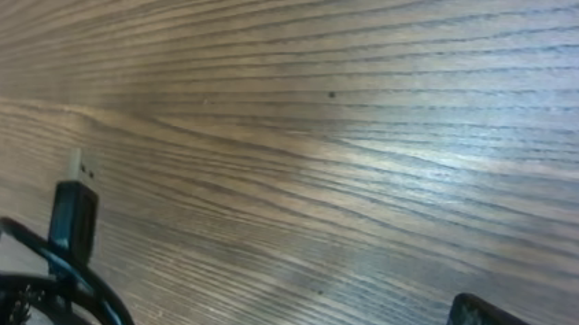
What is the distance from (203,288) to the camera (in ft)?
0.921

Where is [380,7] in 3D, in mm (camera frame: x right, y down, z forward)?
(47, -81, 239)

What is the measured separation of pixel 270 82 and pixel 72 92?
0.583ft

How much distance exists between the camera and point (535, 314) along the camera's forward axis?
0.689 ft

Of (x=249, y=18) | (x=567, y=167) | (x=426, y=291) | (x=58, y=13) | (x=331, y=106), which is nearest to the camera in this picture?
(x=567, y=167)

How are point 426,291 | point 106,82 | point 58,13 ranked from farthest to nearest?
point 58,13 → point 106,82 → point 426,291

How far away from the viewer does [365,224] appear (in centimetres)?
24.1

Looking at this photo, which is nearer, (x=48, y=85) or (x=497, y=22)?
(x=497, y=22)

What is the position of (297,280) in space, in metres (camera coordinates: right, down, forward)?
(0.003, 0.066, 0.256)

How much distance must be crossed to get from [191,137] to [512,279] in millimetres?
192

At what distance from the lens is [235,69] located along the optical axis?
0.901 ft

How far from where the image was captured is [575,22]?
206 mm

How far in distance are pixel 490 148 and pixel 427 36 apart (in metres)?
0.062

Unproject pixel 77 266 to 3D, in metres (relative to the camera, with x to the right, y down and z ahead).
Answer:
(-0.062, 0.031, 0.124)

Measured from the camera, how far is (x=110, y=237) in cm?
31.5

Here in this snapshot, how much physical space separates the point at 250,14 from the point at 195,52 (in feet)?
0.148

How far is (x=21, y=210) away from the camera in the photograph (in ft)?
1.178

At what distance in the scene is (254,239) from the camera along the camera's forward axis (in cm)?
26.7

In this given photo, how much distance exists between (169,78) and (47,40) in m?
0.142

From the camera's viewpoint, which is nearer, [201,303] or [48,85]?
[201,303]

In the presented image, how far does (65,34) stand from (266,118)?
202mm

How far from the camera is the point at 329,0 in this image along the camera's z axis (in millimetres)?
250

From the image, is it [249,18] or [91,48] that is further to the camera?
[91,48]
